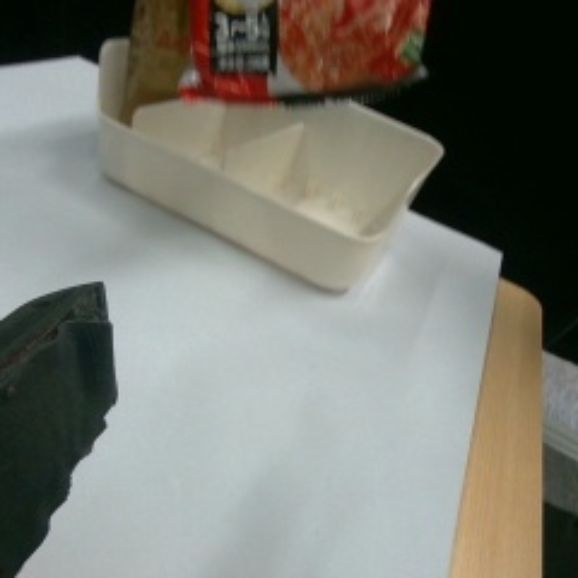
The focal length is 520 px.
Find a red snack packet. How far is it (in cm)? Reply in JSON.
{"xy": [282, 51], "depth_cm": 27.9}
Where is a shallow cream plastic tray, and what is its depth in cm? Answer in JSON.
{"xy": [297, 179], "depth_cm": 46.7}
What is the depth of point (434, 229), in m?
0.511
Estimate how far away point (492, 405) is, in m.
0.340
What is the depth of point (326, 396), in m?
0.285
